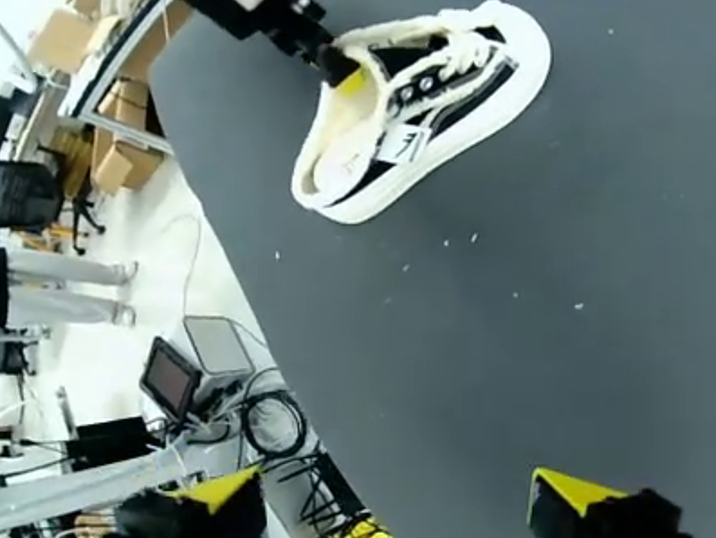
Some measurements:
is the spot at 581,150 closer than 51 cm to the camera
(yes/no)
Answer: Yes.
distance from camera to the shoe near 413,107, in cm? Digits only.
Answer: 25.3
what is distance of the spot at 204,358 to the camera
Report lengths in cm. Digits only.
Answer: 104.6
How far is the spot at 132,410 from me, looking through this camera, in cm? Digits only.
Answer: 171.3
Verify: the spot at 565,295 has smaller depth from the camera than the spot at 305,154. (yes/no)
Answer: Yes.
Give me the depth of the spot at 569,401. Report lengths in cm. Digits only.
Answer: 23.5
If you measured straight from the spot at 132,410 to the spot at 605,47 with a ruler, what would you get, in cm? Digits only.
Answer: 228.3
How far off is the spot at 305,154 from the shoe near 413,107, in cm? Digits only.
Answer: 10.4
